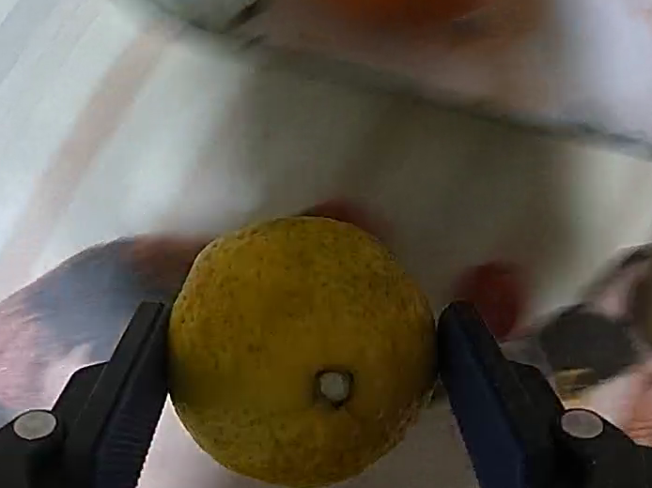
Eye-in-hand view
[request] For my lab report, what is the width of the lemon seen at 302,338?
[reply] 51 mm wide.
[request] Tell me how far into the scene the lemon seen at 302,338 sits, measured from the camera.
[reply] Somewhere near 96 mm.
